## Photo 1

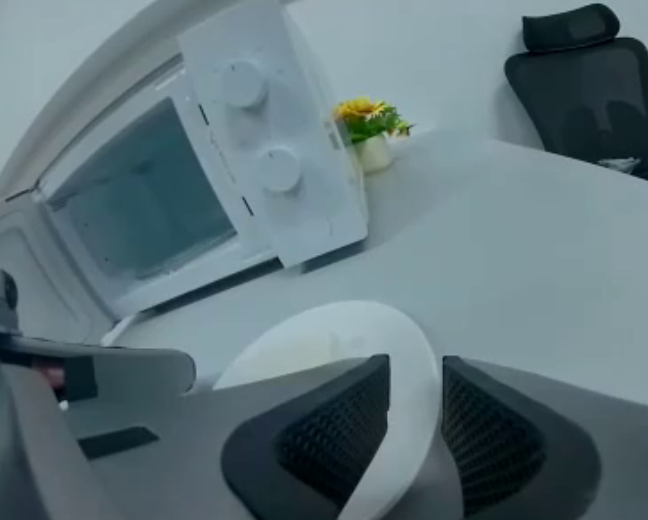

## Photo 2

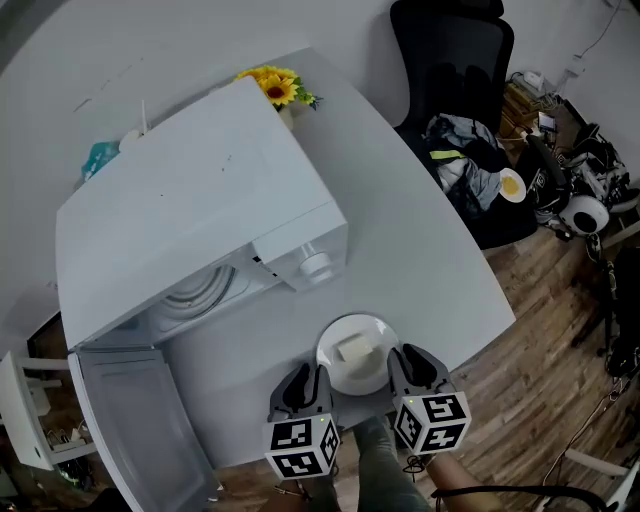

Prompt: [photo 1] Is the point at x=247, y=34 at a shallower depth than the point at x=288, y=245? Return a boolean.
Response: true

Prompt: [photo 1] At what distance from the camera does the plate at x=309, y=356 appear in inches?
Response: 6.9 inches

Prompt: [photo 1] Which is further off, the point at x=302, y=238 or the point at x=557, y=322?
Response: the point at x=302, y=238

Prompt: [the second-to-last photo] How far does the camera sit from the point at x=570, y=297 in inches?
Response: 4.4 inches

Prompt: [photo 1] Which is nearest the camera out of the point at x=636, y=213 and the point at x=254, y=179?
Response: the point at x=636, y=213

